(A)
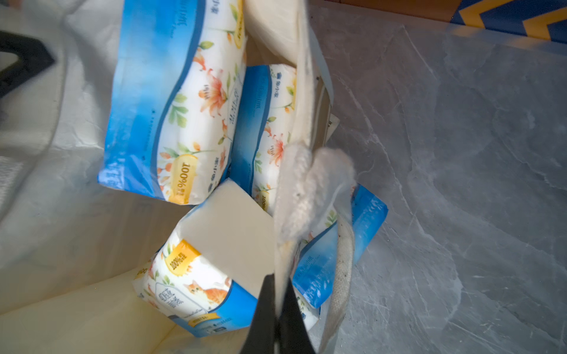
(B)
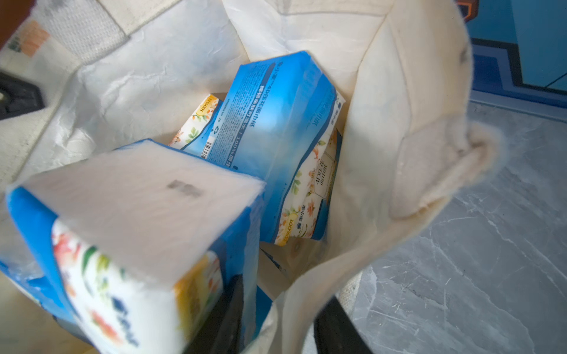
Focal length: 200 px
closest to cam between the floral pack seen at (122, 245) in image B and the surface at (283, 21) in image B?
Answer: the floral pack seen at (122, 245) in image B
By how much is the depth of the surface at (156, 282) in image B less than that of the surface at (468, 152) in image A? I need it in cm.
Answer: 22.3 centimetres
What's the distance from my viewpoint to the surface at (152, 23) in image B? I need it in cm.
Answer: 15.0 centimetres
